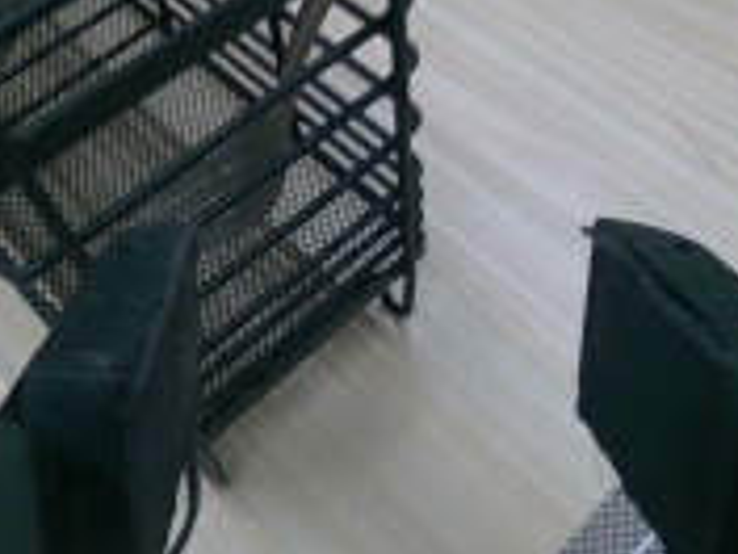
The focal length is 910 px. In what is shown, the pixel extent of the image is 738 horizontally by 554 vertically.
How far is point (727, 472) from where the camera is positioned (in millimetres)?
75

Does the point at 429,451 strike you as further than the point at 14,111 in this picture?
No

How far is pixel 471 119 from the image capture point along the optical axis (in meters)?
0.27

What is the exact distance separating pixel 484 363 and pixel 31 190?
0.14 meters

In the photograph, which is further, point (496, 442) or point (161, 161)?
point (161, 161)

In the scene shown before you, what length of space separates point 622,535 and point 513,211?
0.294ft

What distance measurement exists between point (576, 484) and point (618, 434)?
13.0 cm

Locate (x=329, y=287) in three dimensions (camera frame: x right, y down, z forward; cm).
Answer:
(-1.0, 0.2, 22.6)

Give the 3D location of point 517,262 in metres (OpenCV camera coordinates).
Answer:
(0.040, -0.004, 0.248)

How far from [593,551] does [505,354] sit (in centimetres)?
5.1

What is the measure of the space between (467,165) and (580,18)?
6.8 cm

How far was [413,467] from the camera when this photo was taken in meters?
0.22

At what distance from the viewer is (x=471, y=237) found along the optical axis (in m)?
0.25

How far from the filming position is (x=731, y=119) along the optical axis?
10.54 inches

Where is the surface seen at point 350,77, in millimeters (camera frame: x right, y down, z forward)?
(-6, -63, 284)

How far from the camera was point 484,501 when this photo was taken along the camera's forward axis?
21.8 centimetres

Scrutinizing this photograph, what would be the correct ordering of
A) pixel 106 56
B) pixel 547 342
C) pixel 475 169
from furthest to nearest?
pixel 106 56 > pixel 475 169 > pixel 547 342

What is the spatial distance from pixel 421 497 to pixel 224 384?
5.4cm

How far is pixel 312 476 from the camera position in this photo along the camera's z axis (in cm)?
22.2

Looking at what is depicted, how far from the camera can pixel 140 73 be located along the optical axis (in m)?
0.12

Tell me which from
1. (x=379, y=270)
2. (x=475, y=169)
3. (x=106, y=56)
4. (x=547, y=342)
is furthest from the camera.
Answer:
(x=106, y=56)

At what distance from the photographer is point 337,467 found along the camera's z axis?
22.3 centimetres

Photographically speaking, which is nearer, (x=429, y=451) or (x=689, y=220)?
(x=429, y=451)
